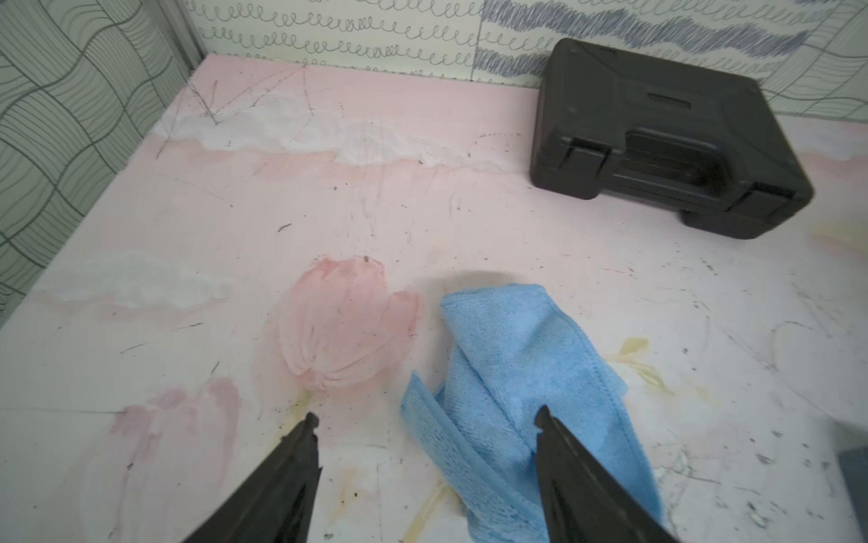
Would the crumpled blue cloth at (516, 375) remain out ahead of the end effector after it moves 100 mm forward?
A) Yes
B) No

B

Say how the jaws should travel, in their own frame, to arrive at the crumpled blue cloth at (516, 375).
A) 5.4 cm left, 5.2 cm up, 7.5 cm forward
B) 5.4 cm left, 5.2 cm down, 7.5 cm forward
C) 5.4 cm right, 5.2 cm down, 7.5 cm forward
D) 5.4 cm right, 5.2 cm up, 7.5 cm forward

C

